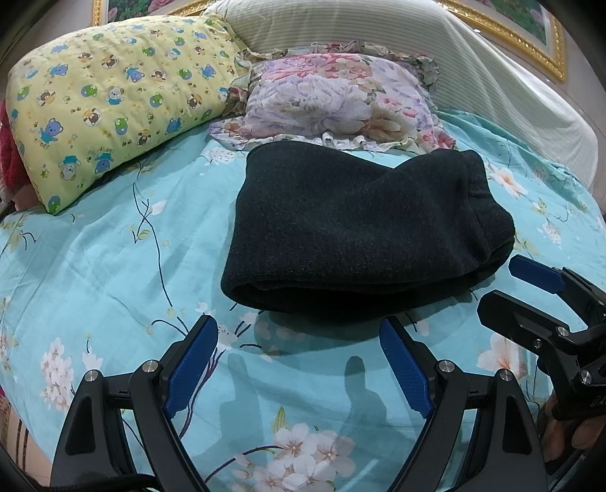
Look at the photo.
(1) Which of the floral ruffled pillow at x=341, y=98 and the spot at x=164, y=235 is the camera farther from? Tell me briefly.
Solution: The floral ruffled pillow at x=341, y=98, by depth.
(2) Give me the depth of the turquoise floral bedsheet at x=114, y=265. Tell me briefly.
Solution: Roughly 175 mm.
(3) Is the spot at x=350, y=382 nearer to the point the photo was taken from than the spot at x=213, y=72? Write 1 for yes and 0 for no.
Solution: 1
